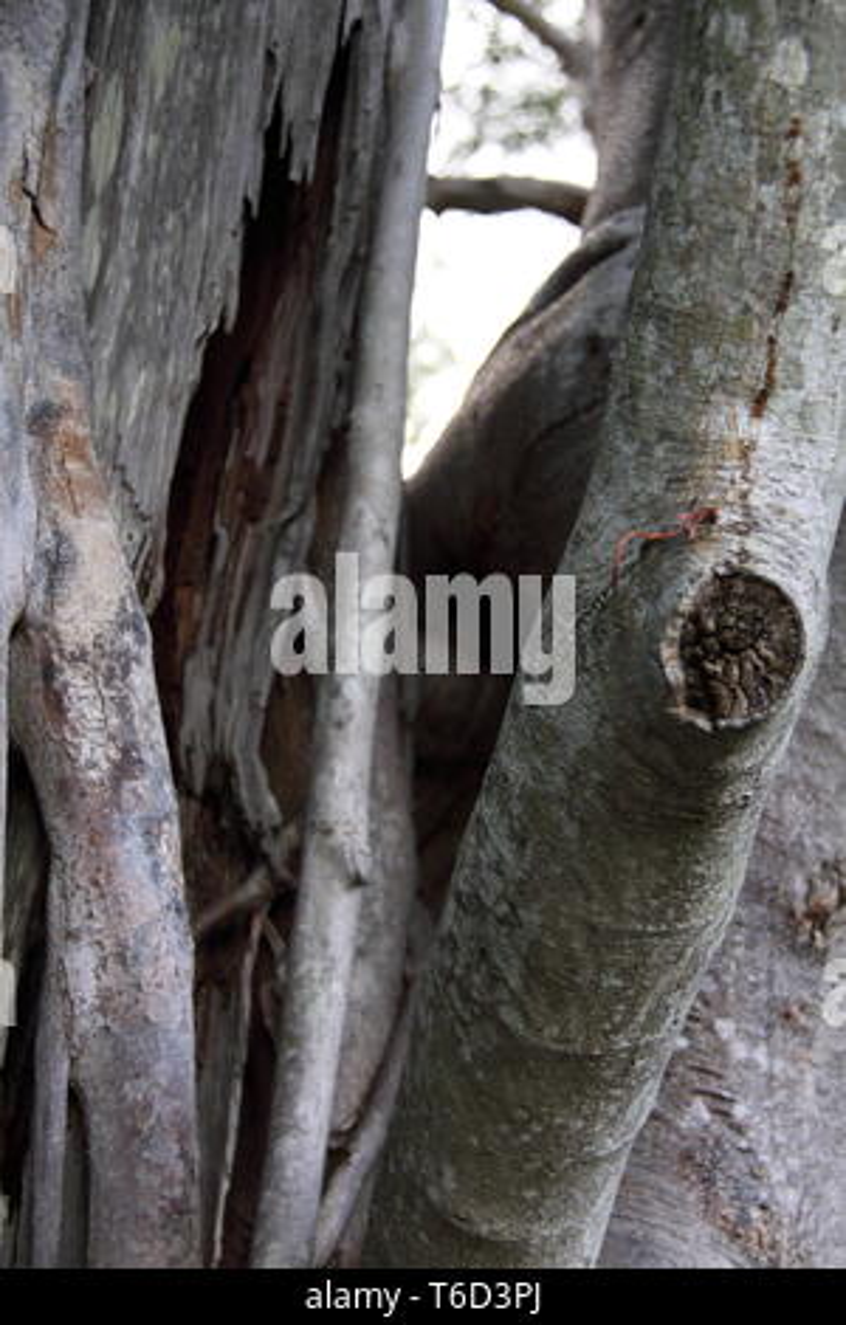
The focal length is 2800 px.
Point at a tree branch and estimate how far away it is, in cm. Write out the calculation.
Pixel: (506, 195)
Edges: (430, 193), (585, 198)
Apparent size = √((585 − 430)² + (198 − 193)²) = 155 px
Actual size ≈ 15.4 cm
Depth = focal length × actual size ÷ apparent size = 2800 × 15.4 ÷ 155 = 278.2 cm
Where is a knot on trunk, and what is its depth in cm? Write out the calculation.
Pixel: (734, 652)
Edges: (706, 725), (762, 579)
Apparent size = √((762 − 706)² + (725 − 579)²) = 156 px
Actual size ≈ 7.8 cm
Depth = focal length × actual size ÷ apparent size = 2800 × 7.8 ÷ 156 = 140.0 cm
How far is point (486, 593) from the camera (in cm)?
229.8
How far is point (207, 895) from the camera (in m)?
2.076
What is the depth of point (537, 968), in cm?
150.3
